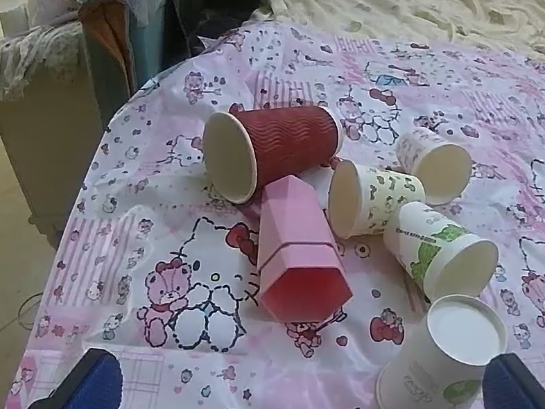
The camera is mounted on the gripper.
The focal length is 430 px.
the green-print cup at [446, 258], width
(in cm)
Roughly 5.7 centimeters.

Give me the range from the camera to the red cup at [249, 149]. (in cm)
Somewhere near 35.5 centimeters.

What distance separates the white cup at [427, 389] from the camera? (in cm)
It's 23.0 centimeters away.

Which is the far one, the patterned cup at [365, 196] or the green-print cup at [446, 258]?
Farther: the patterned cup

